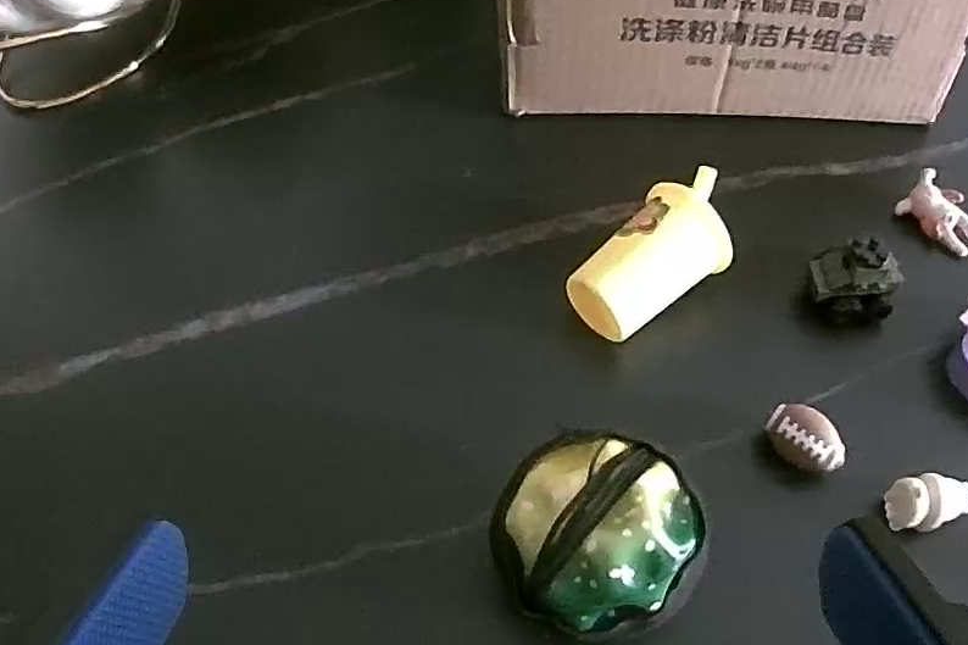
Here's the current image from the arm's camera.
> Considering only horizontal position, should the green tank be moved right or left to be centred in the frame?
left
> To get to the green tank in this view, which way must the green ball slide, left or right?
right
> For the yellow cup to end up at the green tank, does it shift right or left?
right
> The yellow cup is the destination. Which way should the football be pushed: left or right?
left
